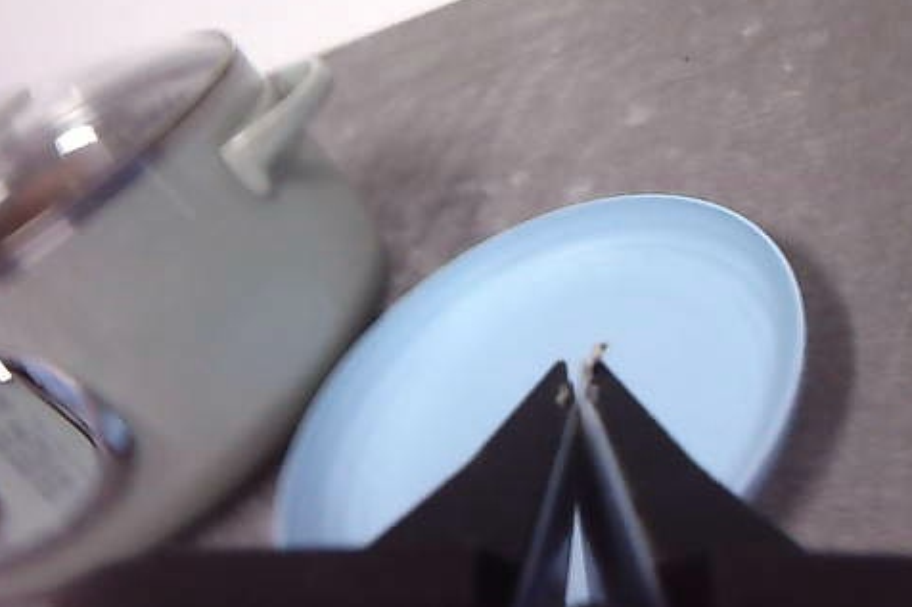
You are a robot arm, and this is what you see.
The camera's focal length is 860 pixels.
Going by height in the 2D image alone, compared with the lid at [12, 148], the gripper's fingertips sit lower.
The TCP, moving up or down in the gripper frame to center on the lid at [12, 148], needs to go 1.8 inches down.
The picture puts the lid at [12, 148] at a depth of 16.1 inches.
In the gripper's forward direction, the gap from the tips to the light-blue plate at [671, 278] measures 7.7 inches.
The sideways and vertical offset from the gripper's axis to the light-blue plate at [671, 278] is 1.5 inches right and 2.9 inches down.
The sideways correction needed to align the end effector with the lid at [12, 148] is 10.5 inches left.
